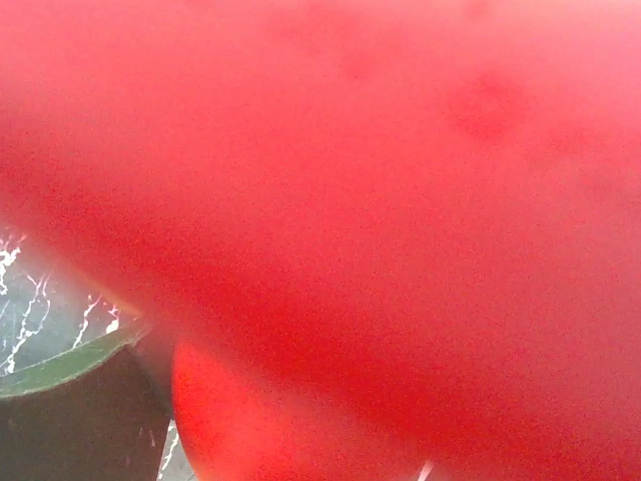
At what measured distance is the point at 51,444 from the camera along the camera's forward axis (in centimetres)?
6.1

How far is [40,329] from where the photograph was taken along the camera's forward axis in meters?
0.349

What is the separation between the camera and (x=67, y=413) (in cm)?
6.6

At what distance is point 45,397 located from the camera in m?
0.061

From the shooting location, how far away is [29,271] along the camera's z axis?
36.6 cm

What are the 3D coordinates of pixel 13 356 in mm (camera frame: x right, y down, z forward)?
(-247, 93, 341)

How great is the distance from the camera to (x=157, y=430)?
10.2 centimetres

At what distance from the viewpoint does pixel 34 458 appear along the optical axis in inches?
2.26

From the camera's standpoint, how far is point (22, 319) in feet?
1.154

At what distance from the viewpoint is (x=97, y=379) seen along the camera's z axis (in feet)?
0.248

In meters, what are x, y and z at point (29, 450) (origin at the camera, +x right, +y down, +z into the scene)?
(-0.039, 0.028, 0.057)

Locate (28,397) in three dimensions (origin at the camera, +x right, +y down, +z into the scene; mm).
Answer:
(-39, 21, 57)
